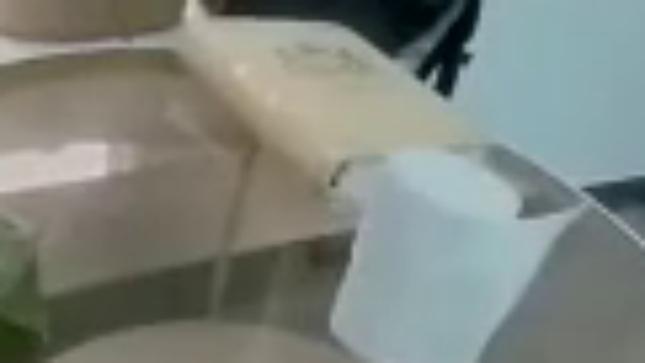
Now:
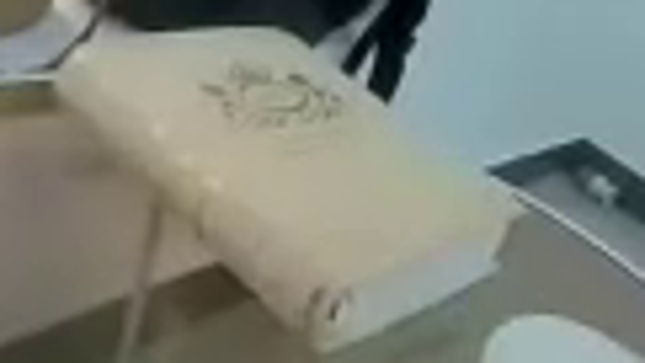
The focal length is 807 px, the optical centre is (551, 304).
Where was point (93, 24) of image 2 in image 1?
[208, 19]
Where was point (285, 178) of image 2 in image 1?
[322, 104]
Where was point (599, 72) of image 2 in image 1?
out of view
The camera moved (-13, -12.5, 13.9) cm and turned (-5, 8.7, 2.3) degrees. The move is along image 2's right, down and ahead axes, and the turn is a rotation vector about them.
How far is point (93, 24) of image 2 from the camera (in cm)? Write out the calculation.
In image 1: (208, 19)
Lens distortion: too large to triangulate
Estimated depth ≈ 64.1 cm
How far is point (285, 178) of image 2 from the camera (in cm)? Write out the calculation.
In image 1: (322, 104)
Lens distortion: too large to triangulate
Estimated depth ≈ 39.2 cm
